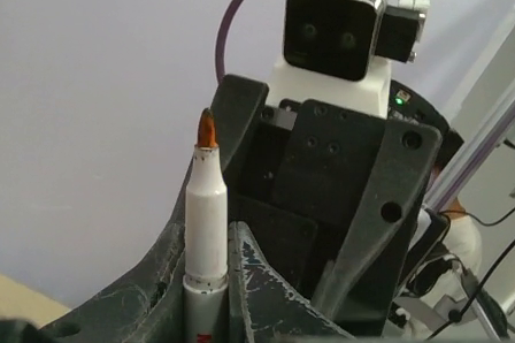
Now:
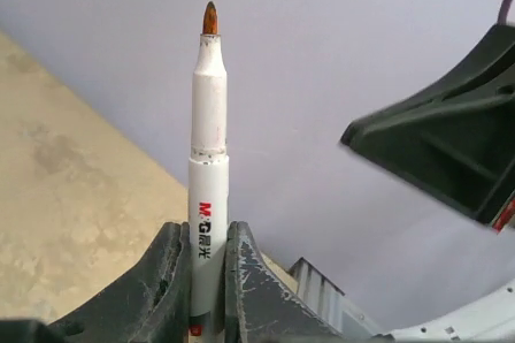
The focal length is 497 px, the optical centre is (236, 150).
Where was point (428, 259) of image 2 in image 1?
hidden
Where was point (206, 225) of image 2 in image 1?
moved
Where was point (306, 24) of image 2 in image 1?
[90, 64]
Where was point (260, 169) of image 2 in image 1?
[66, 225]
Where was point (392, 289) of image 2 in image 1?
hidden
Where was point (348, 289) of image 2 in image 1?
hidden
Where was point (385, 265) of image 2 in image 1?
hidden
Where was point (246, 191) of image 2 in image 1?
[54, 252]
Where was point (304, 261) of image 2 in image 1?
hidden
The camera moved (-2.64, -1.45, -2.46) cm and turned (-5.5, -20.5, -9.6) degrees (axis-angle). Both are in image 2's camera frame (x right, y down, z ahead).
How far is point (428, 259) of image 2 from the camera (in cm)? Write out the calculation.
In image 1: hidden, so can't triangulate
Estimated depth ≈ 80.2 cm
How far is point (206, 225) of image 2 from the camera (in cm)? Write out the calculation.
In image 1: it moved, so can't triangulate
Estimated depth ≈ 12.1 cm
